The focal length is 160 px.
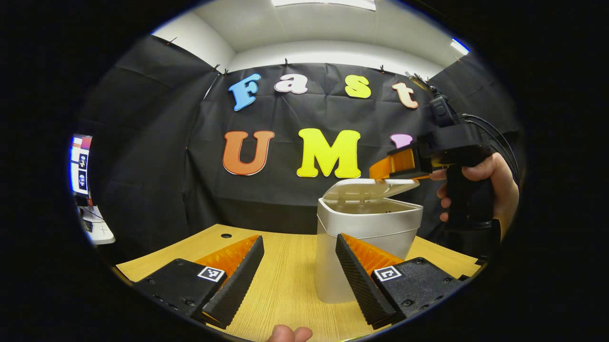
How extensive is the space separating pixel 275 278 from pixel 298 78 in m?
1.16

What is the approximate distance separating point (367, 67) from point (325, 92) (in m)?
0.52

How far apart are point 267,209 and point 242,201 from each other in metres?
0.13

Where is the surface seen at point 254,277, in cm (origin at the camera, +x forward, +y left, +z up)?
(30.4, 13.0, -31.7)

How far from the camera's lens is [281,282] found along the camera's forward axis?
0.30 meters

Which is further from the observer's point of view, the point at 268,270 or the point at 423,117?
the point at 423,117

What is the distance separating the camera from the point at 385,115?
2.492ft

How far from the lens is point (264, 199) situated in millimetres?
701

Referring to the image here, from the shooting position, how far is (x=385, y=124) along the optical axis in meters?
0.76

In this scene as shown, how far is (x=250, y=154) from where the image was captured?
0.75 meters

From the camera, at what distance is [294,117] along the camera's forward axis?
780 millimetres

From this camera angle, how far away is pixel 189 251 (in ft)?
1.12

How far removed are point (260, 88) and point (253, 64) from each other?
385mm

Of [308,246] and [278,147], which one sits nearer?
[308,246]

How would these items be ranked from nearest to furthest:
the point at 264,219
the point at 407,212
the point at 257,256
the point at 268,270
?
the point at 257,256, the point at 407,212, the point at 268,270, the point at 264,219

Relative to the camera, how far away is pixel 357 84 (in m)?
0.80

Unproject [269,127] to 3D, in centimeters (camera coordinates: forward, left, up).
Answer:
(77.8, 18.6, 29.0)

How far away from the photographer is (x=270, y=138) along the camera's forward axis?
765 mm

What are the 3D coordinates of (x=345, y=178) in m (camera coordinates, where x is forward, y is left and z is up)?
(0.742, -0.214, -0.023)

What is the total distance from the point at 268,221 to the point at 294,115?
0.65m

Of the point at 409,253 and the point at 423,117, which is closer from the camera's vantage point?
the point at 409,253

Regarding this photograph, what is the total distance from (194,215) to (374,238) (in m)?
0.87

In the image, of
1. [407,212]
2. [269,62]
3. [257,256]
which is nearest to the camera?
[257,256]
